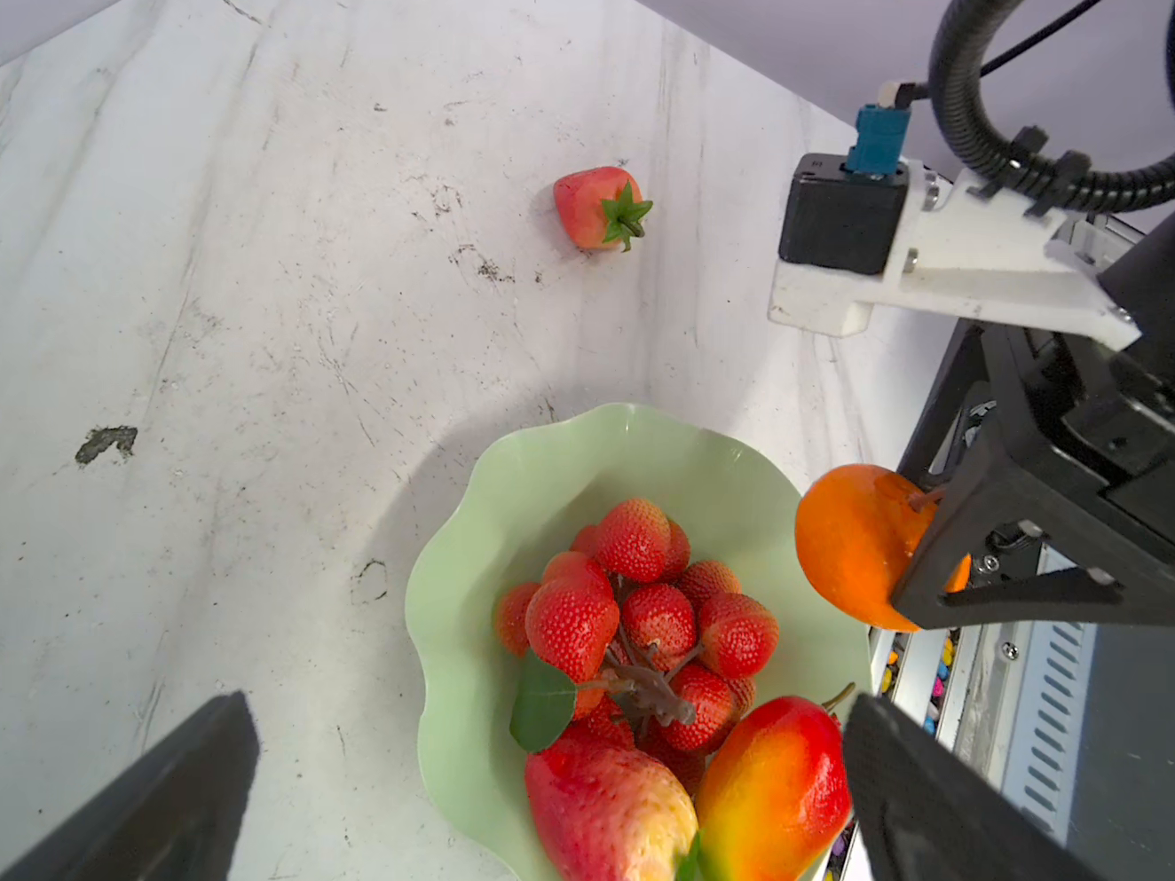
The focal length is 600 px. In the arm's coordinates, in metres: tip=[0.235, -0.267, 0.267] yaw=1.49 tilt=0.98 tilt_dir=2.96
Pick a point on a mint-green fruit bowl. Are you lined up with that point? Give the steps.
Mint-green fruit bowl: pixel (555, 474)
Spot straight below the gripper: (488, 749)
Error right in the image ≈ 0.031 m
Error up in the image ≈ 0.124 m
Image right, in the arm's axes = (cos(yaw), sin(yaw)) = (cos(1.49), sin(1.49)) = (0.081, 0.997)
Image up, in the arm's axes = (-sin(yaw), cos(yaw)) = (-0.997, 0.081)
Move = error right × image right + error up × image up = 0.031 × (0.081, 0.997) + 0.124 × (-0.997, 0.081) = (-0.121, 0.041) m
Target = tip + move = (0.235, -0.267) + (-0.121, 0.041) = (0.114, -0.226) m
Length of the move = √((-0.121)² + 0.041²) = 0.128 m
Lined up (within 0.02 m)? 0.128 ≥ 0.02, so no
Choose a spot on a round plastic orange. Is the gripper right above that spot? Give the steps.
Round plastic orange: pixel (863, 525)
Spot straight below the gripper: (488, 749)
Error right in the image ≈ 0.127 m
Error up in the image ≈ 0.064 m
Image right, in the arm's axes = (cos(yaw), sin(yaw)) = (cos(1.49), sin(1.49)) = (0.081, 0.997)
Image up, in the arm's axes = (-sin(yaw), cos(yaw)) = (-0.997, 0.081)
Move = error right × image right + error up × image up = 0.127 × (0.081, 0.997) + 0.064 × (-0.997, 0.081) = (-0.054, 0.132) m
Target = tip + move = (0.235, -0.267) + (-0.054, 0.132) = (0.181, -0.135) m
Length of the move = √((-0.054)² + 0.132²) = 0.143 m
Lined up (within 0.02 m)? 0.143 ≥ 0.02, so no
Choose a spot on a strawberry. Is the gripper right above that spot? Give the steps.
Strawberry: pixel (596, 196)
Spot straight below the gripper: (488, 749)
Error right in the image ≈ 0.061 m
Error up in the image ≈ 0.315 m
Image right, in the arm's axes = (cos(yaw), sin(yaw)) = (cos(1.49), sin(1.49)) = (0.081, 0.997)
Image up, in the arm's axes = (-sin(yaw), cos(yaw)) = (-0.997, 0.081)
Move = error right × image right + error up × image up = 0.061 × (0.081, 0.997) + 0.315 × (-0.997, 0.081) = (-0.309, 0.086) m
Target = tip + move = (0.235, -0.267) + (-0.309, 0.086) = (-0.074, -0.181) m
Length of the move = √((-0.309)² + 0.086²) = 0.321 m
Lined up (within 0.02 m)? 0.321 ≥ 0.02, so no
